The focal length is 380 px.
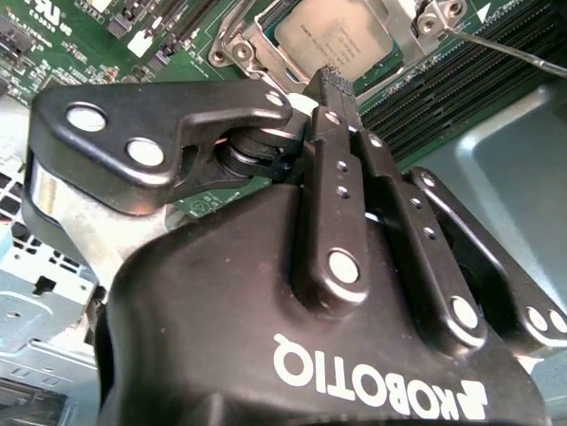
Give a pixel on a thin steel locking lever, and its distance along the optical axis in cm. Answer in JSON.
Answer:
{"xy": [524, 55], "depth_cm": 13.3}

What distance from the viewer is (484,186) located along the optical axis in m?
0.187

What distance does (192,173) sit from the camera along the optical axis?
0.311 feet

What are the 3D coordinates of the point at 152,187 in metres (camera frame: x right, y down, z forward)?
(-0.023, -0.004, 0.065)

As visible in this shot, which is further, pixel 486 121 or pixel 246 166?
pixel 486 121

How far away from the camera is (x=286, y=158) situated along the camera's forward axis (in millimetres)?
107

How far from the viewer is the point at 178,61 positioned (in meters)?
0.182

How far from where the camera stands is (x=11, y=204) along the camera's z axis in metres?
0.223

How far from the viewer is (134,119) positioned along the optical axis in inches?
2.87

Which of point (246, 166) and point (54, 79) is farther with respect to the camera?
point (54, 79)

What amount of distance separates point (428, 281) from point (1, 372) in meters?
0.281

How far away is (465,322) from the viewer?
0.210ft

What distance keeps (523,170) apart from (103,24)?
20.8 cm

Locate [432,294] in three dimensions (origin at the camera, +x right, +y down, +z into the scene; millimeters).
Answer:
(26, 14, 66)

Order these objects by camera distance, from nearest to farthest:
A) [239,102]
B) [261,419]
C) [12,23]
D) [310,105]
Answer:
1. [261,419]
2. [239,102]
3. [310,105]
4. [12,23]

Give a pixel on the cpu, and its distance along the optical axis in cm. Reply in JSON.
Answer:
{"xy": [336, 34], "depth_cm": 16.5}

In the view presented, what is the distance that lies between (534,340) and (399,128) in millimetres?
149

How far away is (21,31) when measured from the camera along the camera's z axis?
0.171 metres
